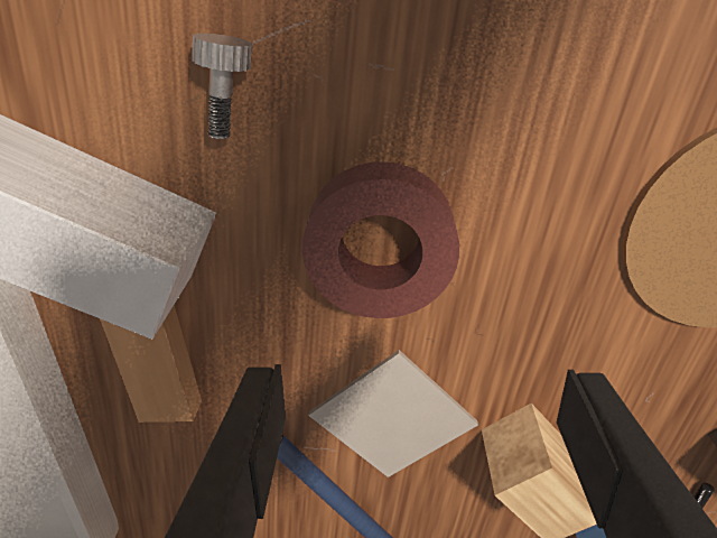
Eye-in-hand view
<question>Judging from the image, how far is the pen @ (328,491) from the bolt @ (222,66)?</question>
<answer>21.9 centimeters.</answer>
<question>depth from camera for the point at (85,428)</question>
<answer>28.5 centimeters.</answer>
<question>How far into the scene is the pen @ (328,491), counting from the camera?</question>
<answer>28.7 centimeters.</answer>
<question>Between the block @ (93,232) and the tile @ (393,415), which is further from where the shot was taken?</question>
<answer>The tile.</answer>
